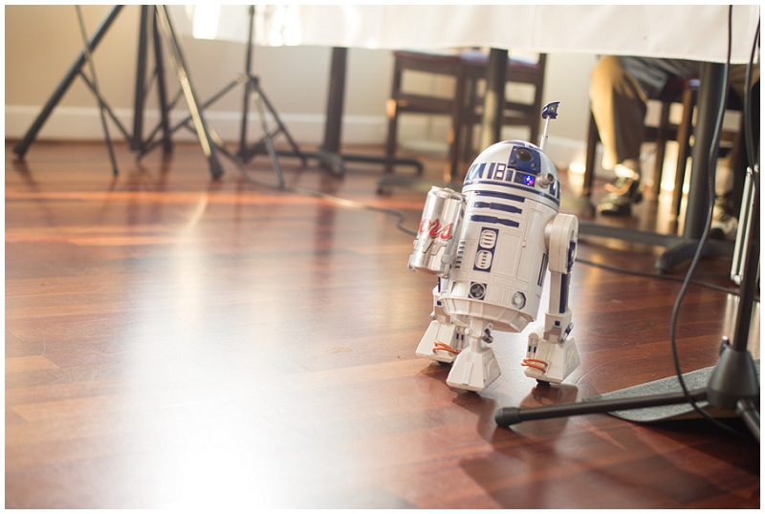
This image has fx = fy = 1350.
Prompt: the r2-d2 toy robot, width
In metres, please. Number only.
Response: 0.24

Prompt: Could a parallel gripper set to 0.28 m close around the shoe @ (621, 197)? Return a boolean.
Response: true

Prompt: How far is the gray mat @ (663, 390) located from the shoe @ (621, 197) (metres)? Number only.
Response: 2.15

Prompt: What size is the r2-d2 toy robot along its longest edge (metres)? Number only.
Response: 0.43

